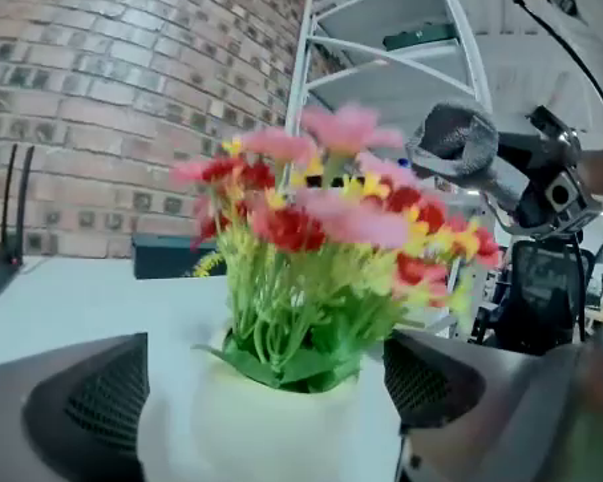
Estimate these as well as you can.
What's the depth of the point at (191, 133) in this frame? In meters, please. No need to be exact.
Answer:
Approximately 0.45m.
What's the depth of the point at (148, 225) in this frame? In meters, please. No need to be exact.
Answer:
Approximately 0.41m.
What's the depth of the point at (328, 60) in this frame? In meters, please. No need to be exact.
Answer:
Approximately 0.84m.
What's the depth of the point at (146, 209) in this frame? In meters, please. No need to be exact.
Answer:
Approximately 0.40m.
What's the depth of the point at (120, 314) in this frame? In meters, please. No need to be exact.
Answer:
Approximately 0.19m.
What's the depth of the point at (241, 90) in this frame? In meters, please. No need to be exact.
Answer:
Approximately 0.53m.
